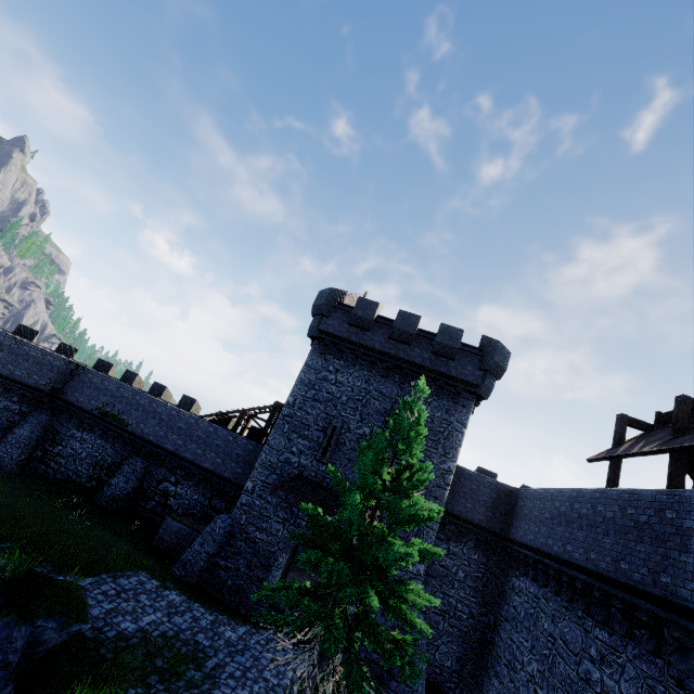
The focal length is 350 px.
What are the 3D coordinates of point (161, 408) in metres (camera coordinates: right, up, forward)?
(-12.68, -4.18, 23.66)

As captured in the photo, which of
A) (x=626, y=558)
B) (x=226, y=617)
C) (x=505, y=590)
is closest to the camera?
(x=626, y=558)

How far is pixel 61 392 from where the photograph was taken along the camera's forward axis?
24766mm

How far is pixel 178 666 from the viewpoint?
440 inches

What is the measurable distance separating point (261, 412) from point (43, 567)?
14.1 metres

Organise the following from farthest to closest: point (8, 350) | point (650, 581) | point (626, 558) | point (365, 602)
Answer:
point (8, 350), point (626, 558), point (650, 581), point (365, 602)

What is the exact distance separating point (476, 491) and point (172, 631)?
50.5 ft

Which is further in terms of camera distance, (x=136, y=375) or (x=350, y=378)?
(x=136, y=375)

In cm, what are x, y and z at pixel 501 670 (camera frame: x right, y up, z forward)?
(668, -1400, 1501)

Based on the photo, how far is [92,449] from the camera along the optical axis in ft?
77.1

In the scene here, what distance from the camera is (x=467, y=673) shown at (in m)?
16.9

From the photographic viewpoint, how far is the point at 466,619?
17766mm

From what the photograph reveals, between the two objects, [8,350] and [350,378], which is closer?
[350,378]

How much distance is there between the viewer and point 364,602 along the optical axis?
25.4ft

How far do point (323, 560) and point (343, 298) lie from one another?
15420 millimetres

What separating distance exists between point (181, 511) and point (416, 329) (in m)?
18.2

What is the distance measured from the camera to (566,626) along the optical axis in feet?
39.0

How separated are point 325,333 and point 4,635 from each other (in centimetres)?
1623

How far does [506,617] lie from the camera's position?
637 inches

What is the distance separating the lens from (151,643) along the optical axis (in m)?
11.5

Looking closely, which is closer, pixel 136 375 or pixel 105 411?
pixel 105 411

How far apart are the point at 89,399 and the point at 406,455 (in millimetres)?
24207

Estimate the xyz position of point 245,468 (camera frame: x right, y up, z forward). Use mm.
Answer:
(-6332, -7619, 21672)
